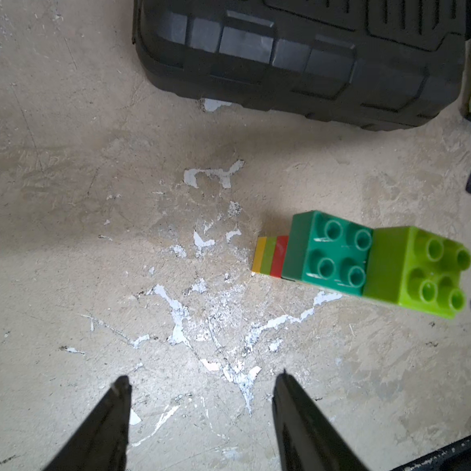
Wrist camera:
A stop to keep the lime green brick at 417,263 from being dragged toward the gripper should go on which side of the lime green brick at 417,263, right or left, in the camera's view?
A. left
B. right
-> A
From the camera's view, to sweep the lime green brick at 417,263 away from the gripper, do you sweep to the right?
A. no
B. yes
-> B
Which way should the camera pan to bring the black case at 361,63 to the middle of the frame: right or left?
A. left
B. right
-> B
